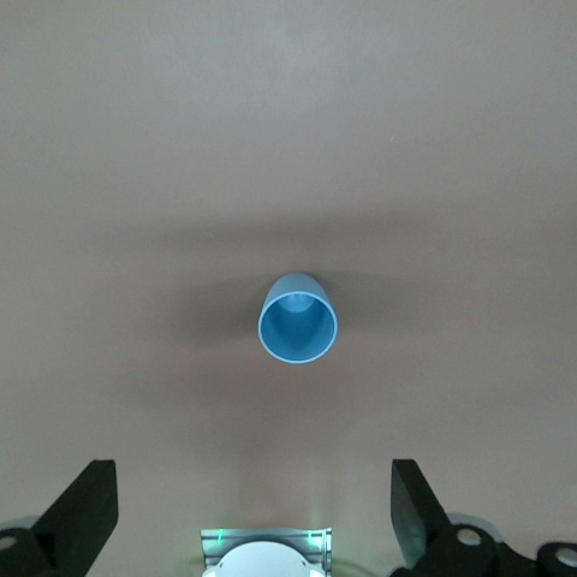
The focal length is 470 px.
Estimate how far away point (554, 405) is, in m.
0.615
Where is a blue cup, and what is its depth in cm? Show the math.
Position in the image: (298, 319)
Edge pixels: (298, 273), (298, 363)
Size in pixels = 363 - 273 = 90 px
Actual size ≈ 10.3 cm
Depth = focal length × actual size / size in pixels = 470 × 10.3 / 90 = 53.8 cm
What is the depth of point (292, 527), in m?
0.695
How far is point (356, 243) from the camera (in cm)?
53.6
